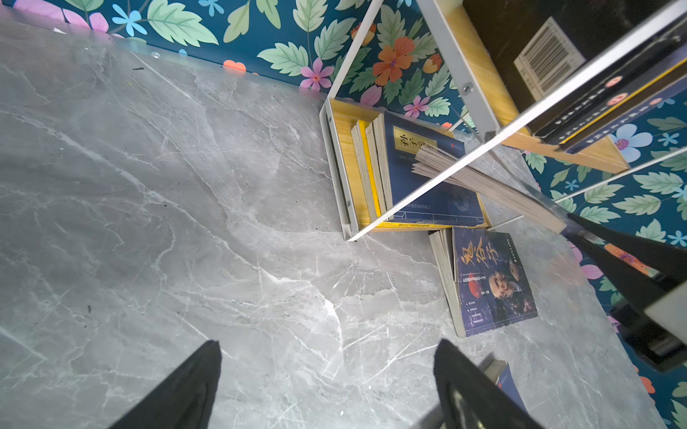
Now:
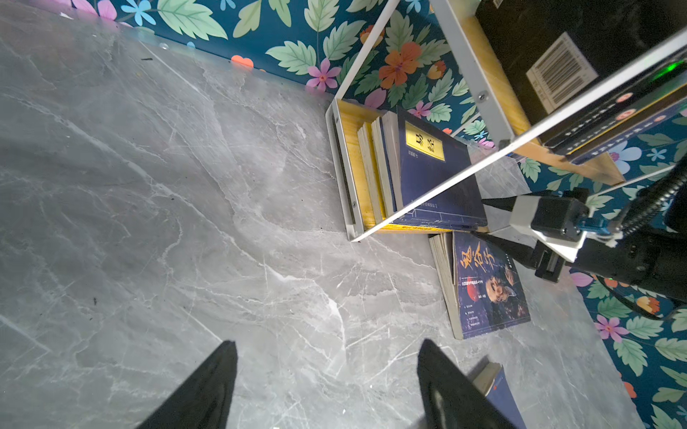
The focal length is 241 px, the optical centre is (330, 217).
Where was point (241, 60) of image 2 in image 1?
[233, 65]
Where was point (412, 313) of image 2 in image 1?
[411, 312]
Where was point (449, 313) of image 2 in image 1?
[451, 311]
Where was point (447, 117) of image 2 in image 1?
[445, 111]
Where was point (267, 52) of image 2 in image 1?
[259, 55]
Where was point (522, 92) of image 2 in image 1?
[511, 81]
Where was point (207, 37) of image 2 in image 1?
[198, 43]
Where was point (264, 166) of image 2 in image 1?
[257, 169]
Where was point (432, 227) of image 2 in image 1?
[430, 223]
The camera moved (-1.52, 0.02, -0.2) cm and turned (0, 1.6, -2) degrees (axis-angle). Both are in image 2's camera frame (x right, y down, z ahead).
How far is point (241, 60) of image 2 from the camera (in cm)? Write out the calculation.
Match in image 1: (233, 65)
Lens distortion: small, but non-square pixels can throw off triangulation
Depth: about 36.5 cm
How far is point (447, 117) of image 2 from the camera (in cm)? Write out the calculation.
Match in image 1: (445, 111)
Lens distortion: small
Without the rotation = (445, 111) rotated by (0, -1.6, 2) degrees = (440, 116)
Parallax in x = 440 - 447 = -7 px, too small to triangulate
Depth: about 57.7 cm
